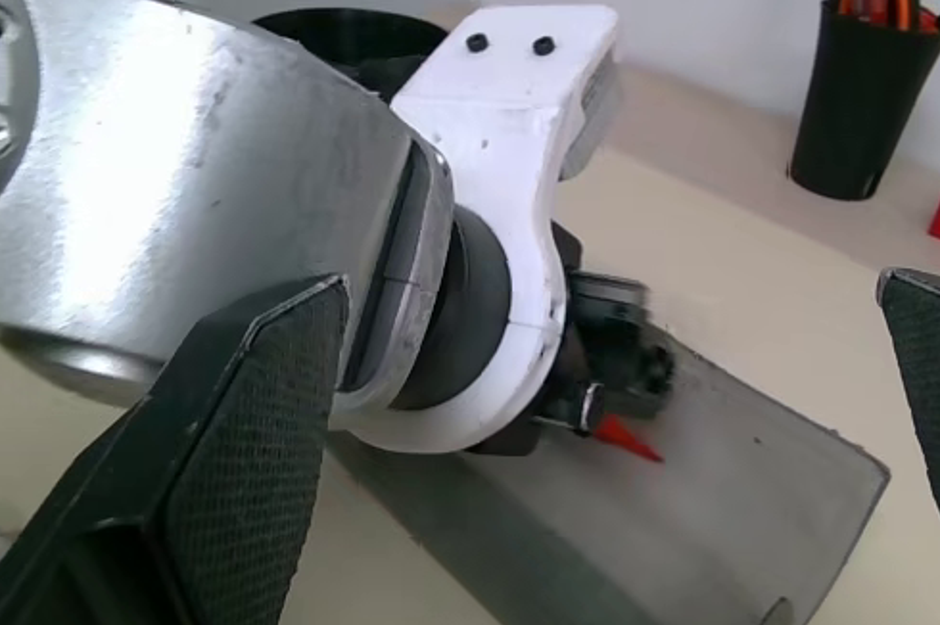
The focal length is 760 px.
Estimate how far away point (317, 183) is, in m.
0.110
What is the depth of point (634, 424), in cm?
28.3
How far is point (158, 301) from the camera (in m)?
0.099
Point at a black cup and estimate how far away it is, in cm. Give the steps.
Pixel: (839, 150)
Endpoints: (841, 198), (884, 27)
Size in pixels = √((884 - 841)² + (198 - 27)²) = 176 px
Actual size ≈ 11.0 cm
Distance from the camera = focal length · actual size / size in pixels = 760 · 11.0 / 176 = 47.5 cm
